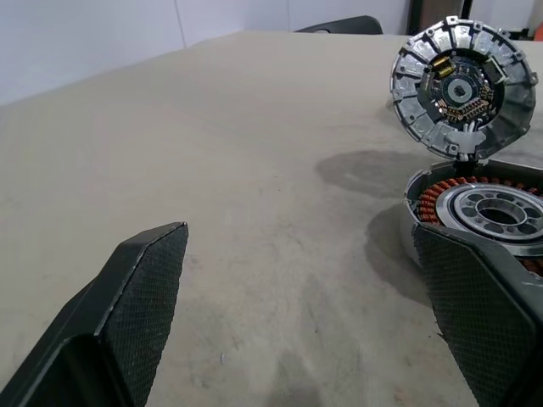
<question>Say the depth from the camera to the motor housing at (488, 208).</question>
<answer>6.8 in</answer>
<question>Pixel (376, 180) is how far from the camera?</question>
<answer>9.0 in</answer>
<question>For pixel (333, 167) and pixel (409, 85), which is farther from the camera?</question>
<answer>pixel (333, 167)</answer>
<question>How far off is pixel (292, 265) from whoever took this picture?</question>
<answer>6.8 in</answer>
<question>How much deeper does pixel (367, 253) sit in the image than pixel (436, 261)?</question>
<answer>3.4 in</answer>
